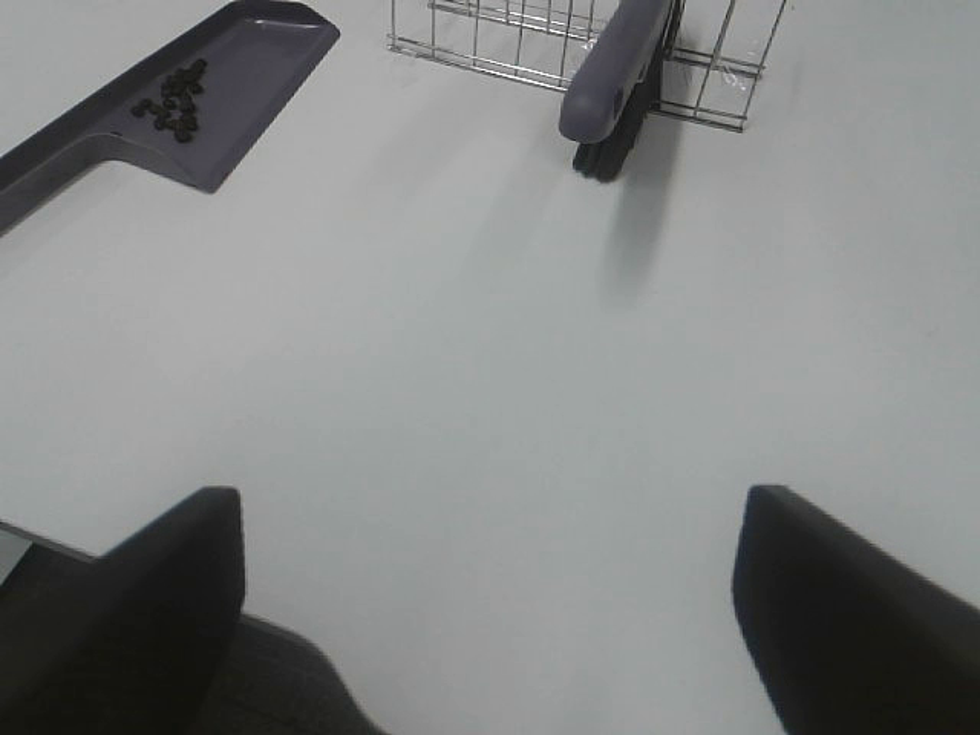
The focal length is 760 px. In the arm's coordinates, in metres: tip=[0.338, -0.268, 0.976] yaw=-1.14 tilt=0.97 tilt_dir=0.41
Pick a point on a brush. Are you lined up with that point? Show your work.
Brush: at (619, 68)
Spot straight below the gripper: below the image
Offset right in the image ≈ 0.080 m
Offset up in the image ≈ 0.317 m
Image right, in the arm's axes = (cos(yaw), sin(yaw)) = (cos(-1.14), sin(-1.14)) = (0.418, -0.909)
Image up, in the arm's axes = (-sin(yaw), cos(yaw)) = (0.909, 0.418)
Move = offset right · image right + offset up · image up = 0.080 · (0.418, -0.909) + 0.317 · (0.909, 0.418) = (0.322, 0.060) m
Target = tip + move = (0.338, -0.268) + (0.322, 0.060) = (0.660, -0.208) m
Distance to move = √(0.322² + 0.060²) = 0.328 m
Lined up (within 0.02 m)? 0.328 ≥ 0.02, so no
